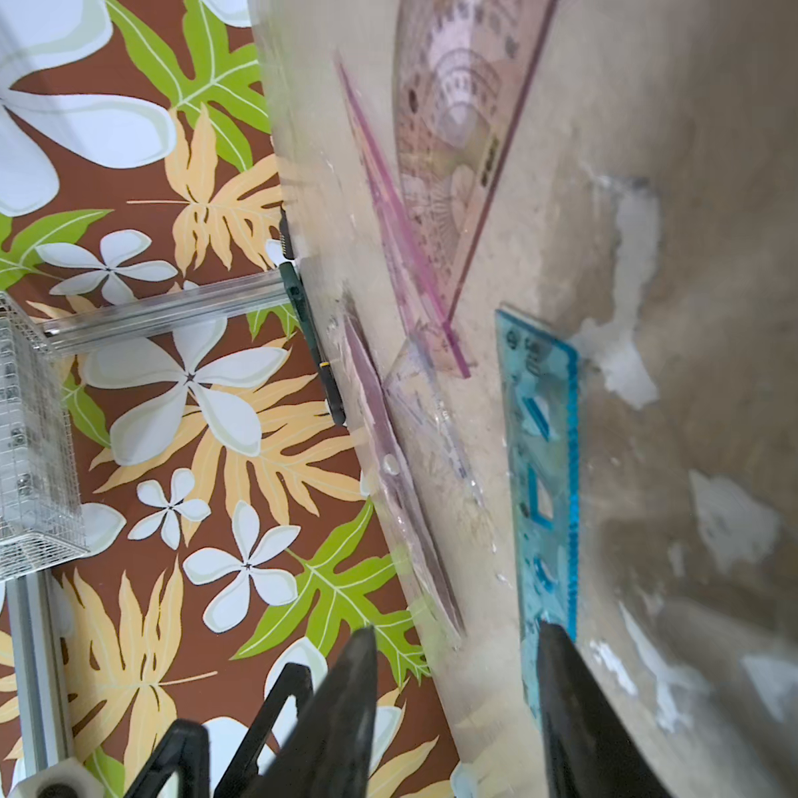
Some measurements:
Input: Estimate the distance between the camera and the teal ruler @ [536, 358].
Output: Looks like 0.101 m.
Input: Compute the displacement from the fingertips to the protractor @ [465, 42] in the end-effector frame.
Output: Travel 0.002 m right, 0.107 m up and 0.049 m forward.
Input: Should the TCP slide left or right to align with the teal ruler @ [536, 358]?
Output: Right!
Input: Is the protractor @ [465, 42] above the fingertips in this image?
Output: Yes.
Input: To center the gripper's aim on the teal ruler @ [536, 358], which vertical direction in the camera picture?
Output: Head up to aim at the teal ruler @ [536, 358].
